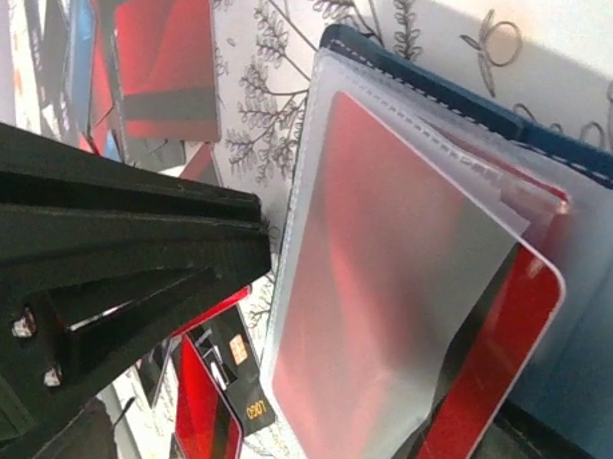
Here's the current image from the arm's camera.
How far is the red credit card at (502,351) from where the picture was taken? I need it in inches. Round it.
3
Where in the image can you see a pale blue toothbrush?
can't see any pale blue toothbrush
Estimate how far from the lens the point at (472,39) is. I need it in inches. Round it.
4
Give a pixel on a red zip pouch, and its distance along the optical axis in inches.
red zip pouch not visible
